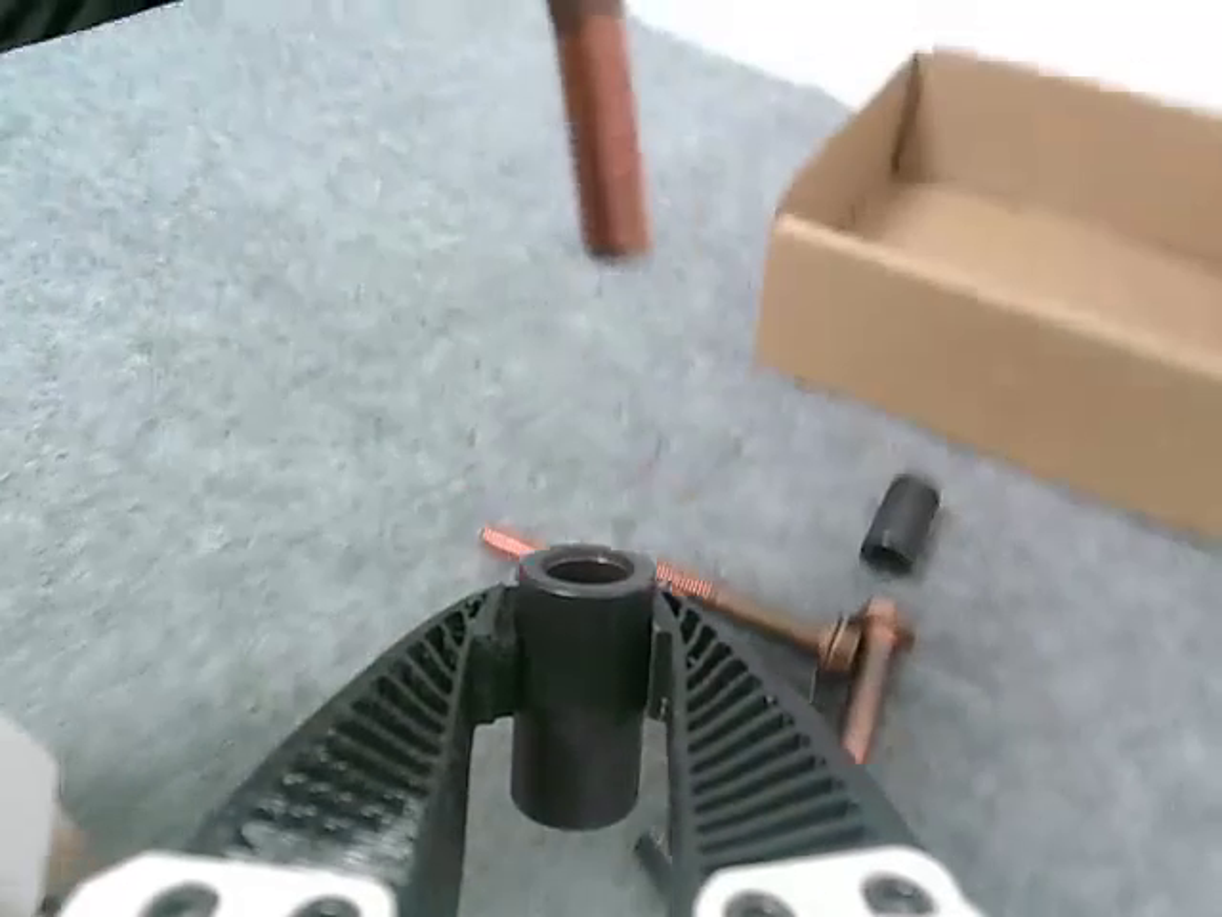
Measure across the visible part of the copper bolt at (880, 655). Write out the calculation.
True size ~ 4.7 cm
Edge pixels: (868, 754), (888, 601)
Size in pixels = sqrt((888 - 868)**2 + (754 - 601)**2) = 154 px
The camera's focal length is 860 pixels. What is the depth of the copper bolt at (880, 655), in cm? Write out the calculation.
Depth = focal length * true size / size in pixels = 860 * 4.7 / 154 = 26.2 cm
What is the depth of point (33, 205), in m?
0.421
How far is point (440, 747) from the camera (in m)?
0.095
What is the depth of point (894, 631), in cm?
26.6
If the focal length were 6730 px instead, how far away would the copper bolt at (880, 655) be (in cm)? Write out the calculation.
Depth = focal length * true size / size in pixels = 6730 * 4.7 / 154 = 205.4 cm
